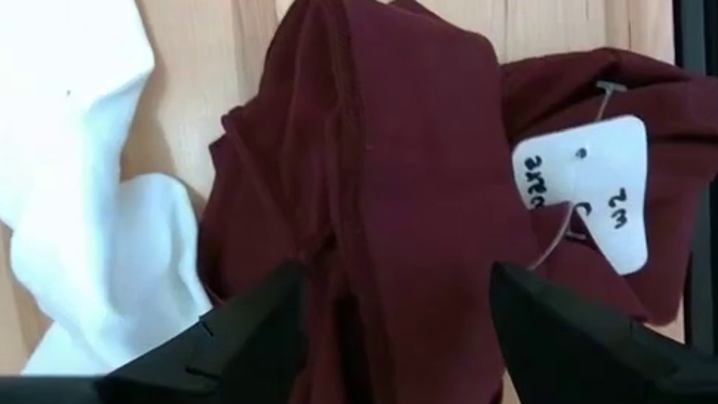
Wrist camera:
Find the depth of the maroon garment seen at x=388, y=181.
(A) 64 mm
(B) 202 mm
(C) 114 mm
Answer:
(C) 114 mm
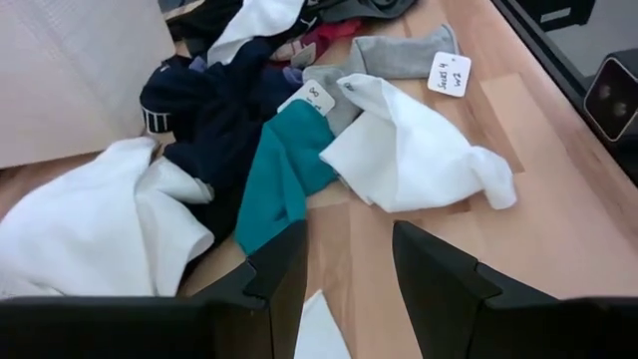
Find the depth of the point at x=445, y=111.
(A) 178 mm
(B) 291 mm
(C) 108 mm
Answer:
(B) 291 mm
